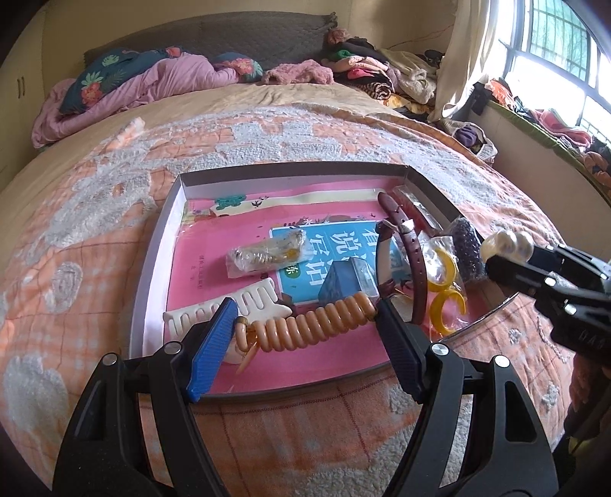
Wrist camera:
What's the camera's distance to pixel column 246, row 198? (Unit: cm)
26.4 centimeters.
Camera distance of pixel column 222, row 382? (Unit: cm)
12.3 centimeters.
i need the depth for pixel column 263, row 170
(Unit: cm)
26.1 centimeters.
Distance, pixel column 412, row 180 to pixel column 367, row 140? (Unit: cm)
21.0 centimeters.
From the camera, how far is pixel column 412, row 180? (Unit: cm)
29.2 centimeters.
